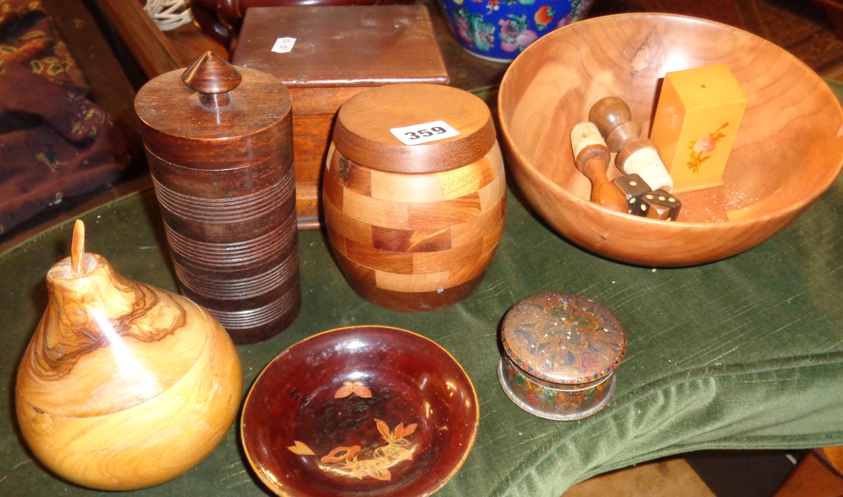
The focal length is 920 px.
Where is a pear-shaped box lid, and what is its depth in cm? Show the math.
Position in the image: (108, 340)
Endpoints: (20, 366), (209, 315)
Span in the image = √((209 - 20)² + (366 - 315)²) = 196 px
Physical span ≈ 10.1 cm
Depth = focal length · physical span / span in the image = 920 · 10.1 / 196 = 47.4 cm
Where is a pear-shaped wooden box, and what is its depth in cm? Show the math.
Position in the image: (124, 378)
Endpoints: (53, 267), (182, 471)
Span in the image = √((182 - 53)² + (471 - 267)²) = 241 px
Physical span ≈ 12.6 cm
Depth = focal length · physical span / span in the image = 920 · 12.6 / 241 = 48.1 cm
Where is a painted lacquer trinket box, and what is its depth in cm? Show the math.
Position in the image: (560, 356)
Endpoints: (553, 418), (568, 293)
Span in the image = √((568 - 553)² + (418 - 293)²) = 126 px
Physical span ≈ 7.7 cm
Depth = focal length · physical span / span in the image = 920 · 7.7 / 126 = 56.2 cm
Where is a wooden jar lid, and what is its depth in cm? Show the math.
Position in the image: (413, 110)
Endpoints: (334, 129), (494, 127)
Span in the image = √((494 - 334)² + (129 - 127)²) = 160 px
Physical span ≈ 10.0 cm
Depth = focal length · physical span / span in the image = 920 · 10.0 / 160 = 57.5 cm
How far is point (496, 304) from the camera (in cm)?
66.0
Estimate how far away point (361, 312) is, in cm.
65.4
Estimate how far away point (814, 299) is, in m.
0.665
